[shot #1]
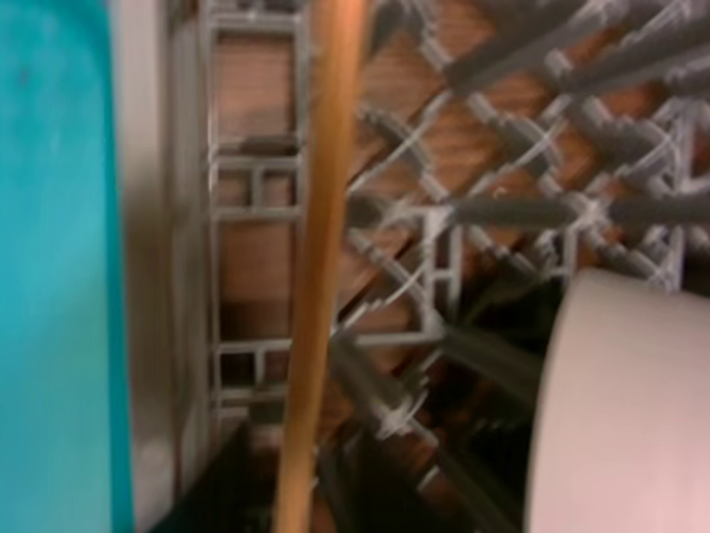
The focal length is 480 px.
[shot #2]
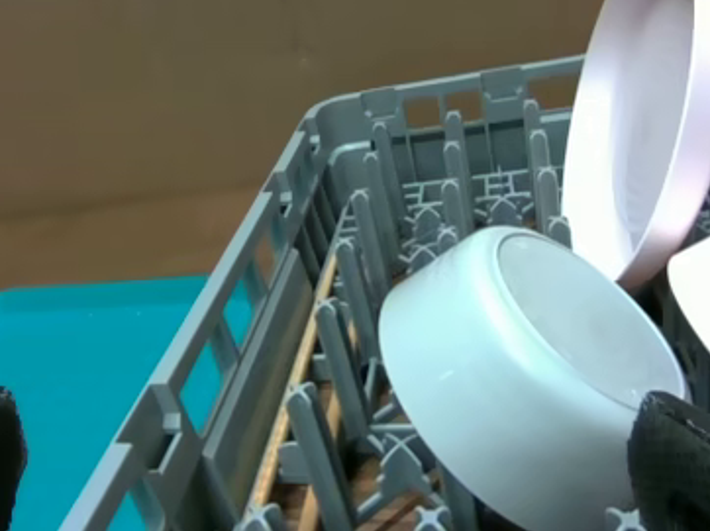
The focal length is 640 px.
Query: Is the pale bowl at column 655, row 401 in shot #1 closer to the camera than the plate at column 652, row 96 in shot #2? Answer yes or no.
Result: yes
